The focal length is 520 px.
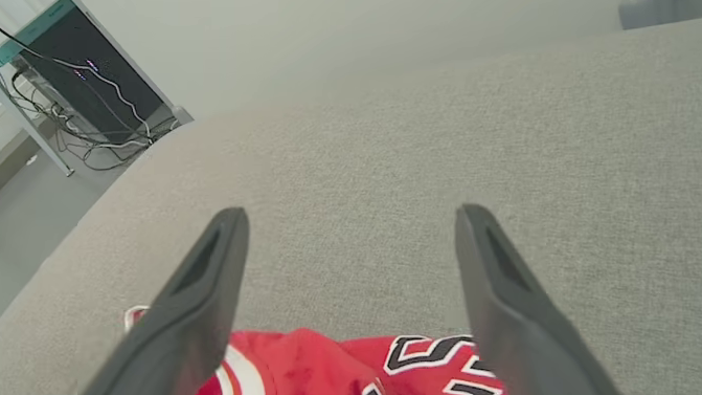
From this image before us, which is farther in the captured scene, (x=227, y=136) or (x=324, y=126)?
(x=227, y=136)

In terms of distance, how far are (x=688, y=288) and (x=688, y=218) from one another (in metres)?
0.039

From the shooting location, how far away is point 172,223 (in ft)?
1.700

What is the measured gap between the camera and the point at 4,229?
178.0cm

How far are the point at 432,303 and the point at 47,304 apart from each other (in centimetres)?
45.4

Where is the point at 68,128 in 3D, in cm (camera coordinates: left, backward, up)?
(96.3, -172.4, 23.3)

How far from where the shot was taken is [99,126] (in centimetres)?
165.8

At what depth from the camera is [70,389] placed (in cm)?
41.7

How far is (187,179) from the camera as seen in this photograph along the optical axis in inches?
23.01

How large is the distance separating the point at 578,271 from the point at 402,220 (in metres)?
0.117

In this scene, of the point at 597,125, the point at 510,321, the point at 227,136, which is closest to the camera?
the point at 510,321

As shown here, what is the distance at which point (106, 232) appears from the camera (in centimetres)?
60.6

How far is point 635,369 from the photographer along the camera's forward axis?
0.216 metres

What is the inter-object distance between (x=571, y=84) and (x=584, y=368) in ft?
1.079

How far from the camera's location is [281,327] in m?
0.334

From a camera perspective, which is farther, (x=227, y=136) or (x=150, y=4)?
(x=150, y=4)

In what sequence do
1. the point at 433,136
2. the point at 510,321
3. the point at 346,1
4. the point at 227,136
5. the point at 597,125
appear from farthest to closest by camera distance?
the point at 346,1 → the point at 227,136 → the point at 433,136 → the point at 597,125 → the point at 510,321

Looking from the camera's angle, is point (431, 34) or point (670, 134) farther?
point (431, 34)

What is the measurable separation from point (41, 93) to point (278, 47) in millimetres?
1244

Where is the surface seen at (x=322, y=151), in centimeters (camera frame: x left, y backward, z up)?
(2.5, -46.1, 4.1)

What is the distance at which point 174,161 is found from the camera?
0.652 m

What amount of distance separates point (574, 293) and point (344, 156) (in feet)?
0.756

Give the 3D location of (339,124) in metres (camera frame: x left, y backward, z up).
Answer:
(0.011, -0.490, 0.070)
